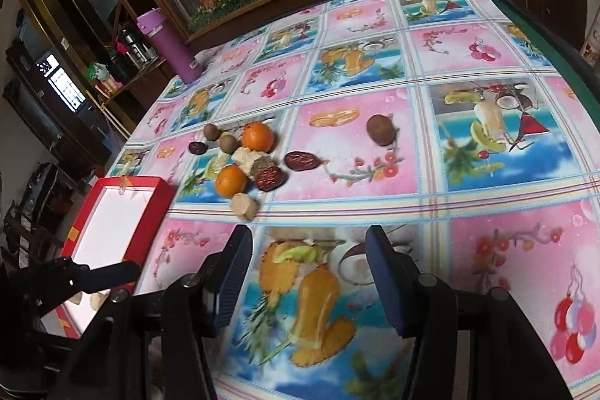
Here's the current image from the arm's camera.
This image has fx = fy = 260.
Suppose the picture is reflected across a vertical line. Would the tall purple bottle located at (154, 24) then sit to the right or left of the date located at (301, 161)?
Right
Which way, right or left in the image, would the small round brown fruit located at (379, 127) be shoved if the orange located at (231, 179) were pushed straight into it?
Right
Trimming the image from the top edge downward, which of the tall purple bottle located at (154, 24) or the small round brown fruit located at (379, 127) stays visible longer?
The small round brown fruit
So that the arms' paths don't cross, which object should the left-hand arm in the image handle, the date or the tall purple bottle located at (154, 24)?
The tall purple bottle
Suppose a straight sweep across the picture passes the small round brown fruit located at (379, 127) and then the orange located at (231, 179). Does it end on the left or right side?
Left
